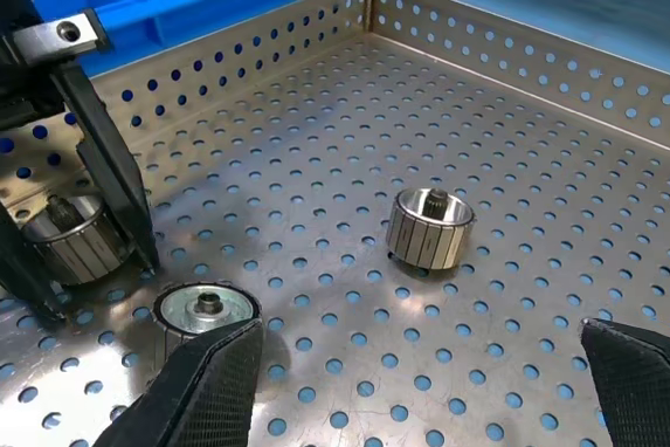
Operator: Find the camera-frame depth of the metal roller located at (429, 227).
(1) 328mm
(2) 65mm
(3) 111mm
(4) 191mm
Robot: 4
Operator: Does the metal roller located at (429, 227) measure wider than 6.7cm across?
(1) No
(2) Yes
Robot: 1
